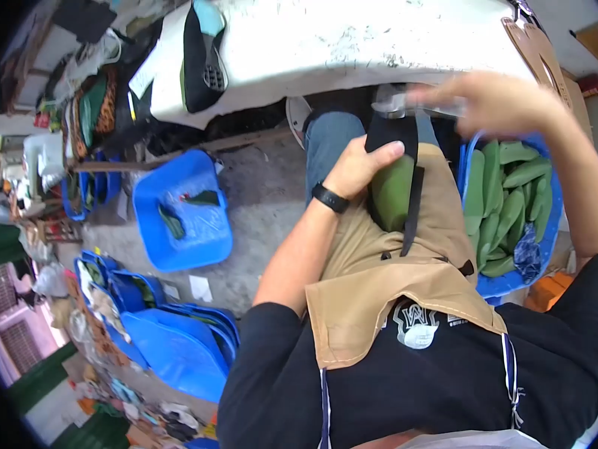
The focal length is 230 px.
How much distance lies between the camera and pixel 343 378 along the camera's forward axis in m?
0.181

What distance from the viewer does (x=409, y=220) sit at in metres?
0.354

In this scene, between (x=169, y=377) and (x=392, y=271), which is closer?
(x=392, y=271)

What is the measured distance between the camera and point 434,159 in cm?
36.1

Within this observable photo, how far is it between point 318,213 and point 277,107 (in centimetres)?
71.2

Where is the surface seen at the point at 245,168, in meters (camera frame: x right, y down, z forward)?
(-0.259, -0.262, 1.052)

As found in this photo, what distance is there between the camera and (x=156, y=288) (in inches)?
49.76

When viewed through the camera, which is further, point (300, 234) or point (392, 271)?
point (300, 234)

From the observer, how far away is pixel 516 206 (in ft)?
1.609

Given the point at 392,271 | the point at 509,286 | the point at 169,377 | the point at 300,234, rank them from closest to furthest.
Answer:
the point at 392,271 < the point at 300,234 < the point at 509,286 < the point at 169,377

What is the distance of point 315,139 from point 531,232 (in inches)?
30.68

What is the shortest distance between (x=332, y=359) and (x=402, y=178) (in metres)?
0.261

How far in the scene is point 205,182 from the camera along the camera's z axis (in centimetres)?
104.9

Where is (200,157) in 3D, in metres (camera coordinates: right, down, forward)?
(-0.493, -0.325, 1.029)

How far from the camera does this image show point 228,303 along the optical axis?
1.219 metres

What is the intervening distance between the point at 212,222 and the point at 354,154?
996 millimetres

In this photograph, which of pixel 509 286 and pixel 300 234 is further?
pixel 509 286

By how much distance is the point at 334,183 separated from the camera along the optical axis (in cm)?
33.3

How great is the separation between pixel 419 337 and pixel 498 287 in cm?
67.6

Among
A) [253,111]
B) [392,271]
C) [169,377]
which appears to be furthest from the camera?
[169,377]

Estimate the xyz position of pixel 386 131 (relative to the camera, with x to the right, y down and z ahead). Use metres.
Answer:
(0.114, -0.122, 0.270)

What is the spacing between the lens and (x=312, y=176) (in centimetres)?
44.5

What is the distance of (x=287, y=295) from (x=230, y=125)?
866 mm
